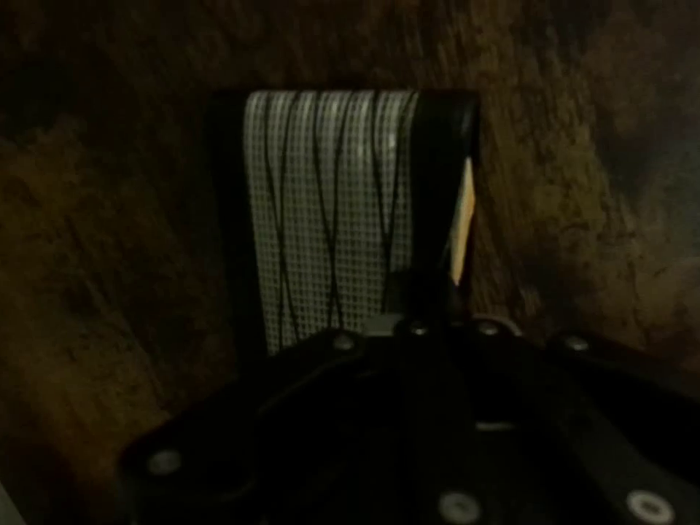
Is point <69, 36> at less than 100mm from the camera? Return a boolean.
False
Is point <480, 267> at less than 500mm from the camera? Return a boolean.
True
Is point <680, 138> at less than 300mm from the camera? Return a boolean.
True
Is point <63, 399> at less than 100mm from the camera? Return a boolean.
False
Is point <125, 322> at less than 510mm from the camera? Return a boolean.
True
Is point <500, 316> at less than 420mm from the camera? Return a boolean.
True
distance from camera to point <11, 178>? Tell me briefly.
Depth: 216mm.
